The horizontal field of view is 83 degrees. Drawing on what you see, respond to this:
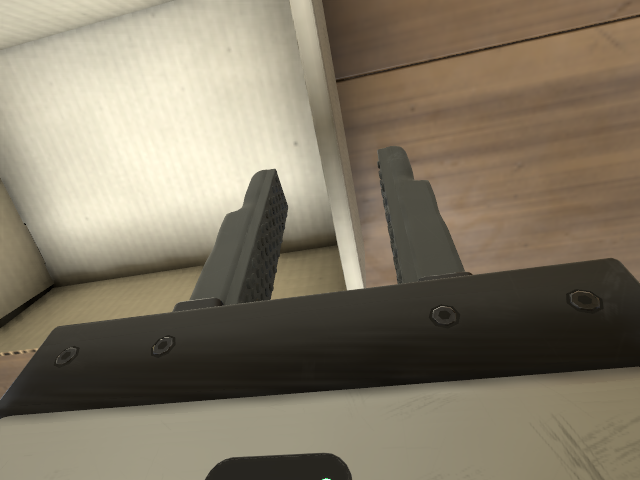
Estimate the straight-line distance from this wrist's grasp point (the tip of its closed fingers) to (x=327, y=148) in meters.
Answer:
0.021

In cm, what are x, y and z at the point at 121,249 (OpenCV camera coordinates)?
(-15.9, 0.8, 29.0)

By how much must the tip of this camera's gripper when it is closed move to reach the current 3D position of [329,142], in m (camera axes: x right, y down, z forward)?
(0.000, -0.019, 0.012)

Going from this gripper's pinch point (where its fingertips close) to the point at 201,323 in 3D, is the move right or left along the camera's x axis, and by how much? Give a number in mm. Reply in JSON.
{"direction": "left", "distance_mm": 27}

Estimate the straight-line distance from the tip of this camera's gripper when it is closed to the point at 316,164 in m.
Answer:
0.103

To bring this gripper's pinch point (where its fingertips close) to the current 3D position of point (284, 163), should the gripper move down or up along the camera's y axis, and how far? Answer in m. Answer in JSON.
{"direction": "up", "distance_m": 0.028}

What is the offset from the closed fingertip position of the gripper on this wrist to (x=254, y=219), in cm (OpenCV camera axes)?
(-2.6, 1.8, -3.1)

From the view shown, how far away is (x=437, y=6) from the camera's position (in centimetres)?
21.2

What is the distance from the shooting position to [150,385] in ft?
0.199

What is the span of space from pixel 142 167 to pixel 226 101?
8.1 cm

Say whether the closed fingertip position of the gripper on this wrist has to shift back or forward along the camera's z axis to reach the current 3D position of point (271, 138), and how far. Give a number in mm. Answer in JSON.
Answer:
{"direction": "forward", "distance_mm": 96}

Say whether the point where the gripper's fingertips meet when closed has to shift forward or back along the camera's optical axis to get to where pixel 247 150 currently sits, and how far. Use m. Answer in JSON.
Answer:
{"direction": "forward", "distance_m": 0.101}

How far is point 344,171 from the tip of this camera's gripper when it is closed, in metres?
0.026

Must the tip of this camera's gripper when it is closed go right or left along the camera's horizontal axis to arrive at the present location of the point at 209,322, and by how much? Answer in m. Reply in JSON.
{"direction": "left", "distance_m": 0.025}

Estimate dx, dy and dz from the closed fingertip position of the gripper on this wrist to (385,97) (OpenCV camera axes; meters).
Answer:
(0.038, -0.067, 0.082)

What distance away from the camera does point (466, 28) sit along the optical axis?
215 millimetres

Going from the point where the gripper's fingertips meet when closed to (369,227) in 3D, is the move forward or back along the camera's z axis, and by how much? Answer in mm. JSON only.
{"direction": "forward", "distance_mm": 115}

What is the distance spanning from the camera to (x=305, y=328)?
63 millimetres

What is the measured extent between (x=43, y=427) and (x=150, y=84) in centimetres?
23.7

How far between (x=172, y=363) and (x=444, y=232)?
70 mm
